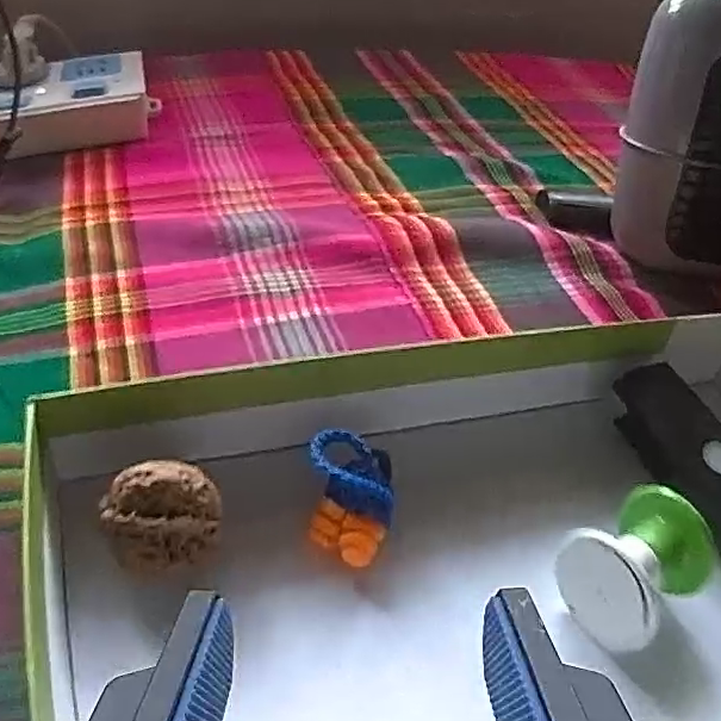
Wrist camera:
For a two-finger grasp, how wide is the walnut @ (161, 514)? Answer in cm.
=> 3.1 cm.
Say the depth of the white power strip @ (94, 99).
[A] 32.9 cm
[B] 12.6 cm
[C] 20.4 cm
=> [A]
